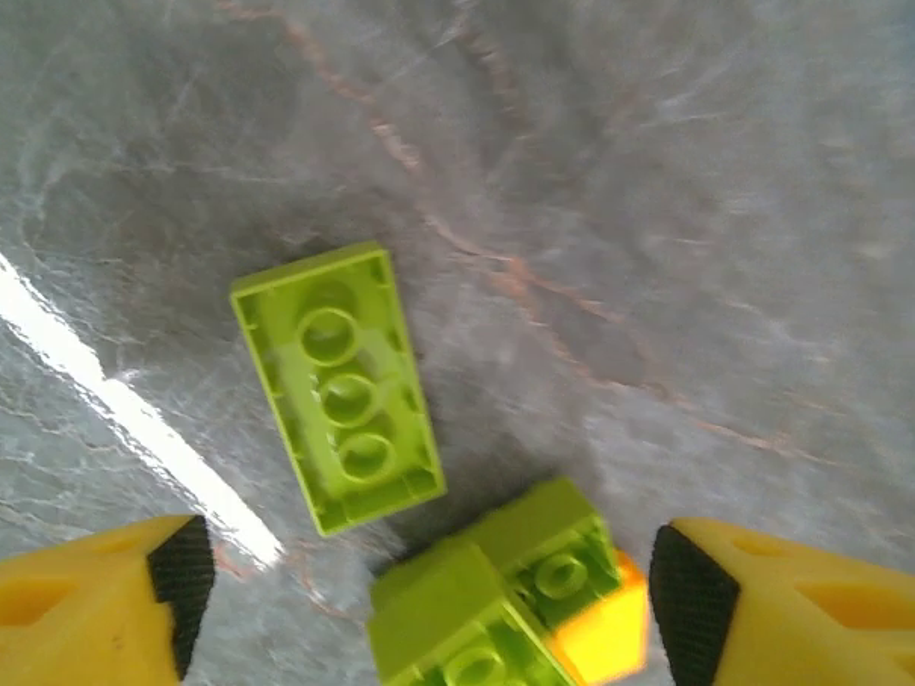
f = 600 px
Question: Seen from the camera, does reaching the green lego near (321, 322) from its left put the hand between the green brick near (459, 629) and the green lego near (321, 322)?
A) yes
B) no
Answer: B

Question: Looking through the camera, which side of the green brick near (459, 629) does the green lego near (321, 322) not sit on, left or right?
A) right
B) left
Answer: A

